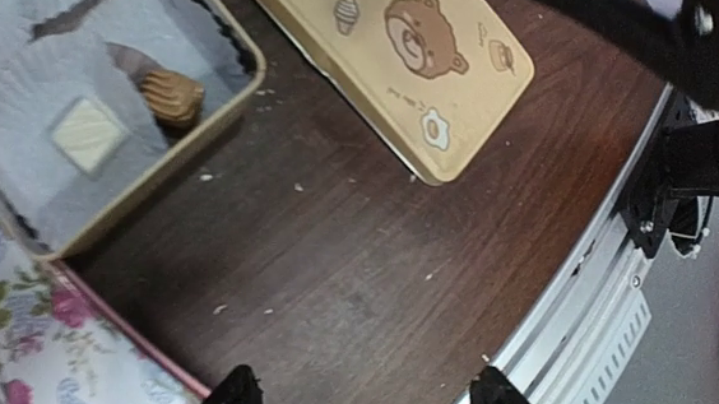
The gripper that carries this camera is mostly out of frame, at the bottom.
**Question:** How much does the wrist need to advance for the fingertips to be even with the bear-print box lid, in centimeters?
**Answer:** 17.7 cm more.

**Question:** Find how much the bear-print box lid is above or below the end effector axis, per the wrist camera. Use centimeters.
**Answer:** Roughly 7.3 cm up.

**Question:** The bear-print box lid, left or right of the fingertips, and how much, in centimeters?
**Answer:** 0.6 cm right, roughly.

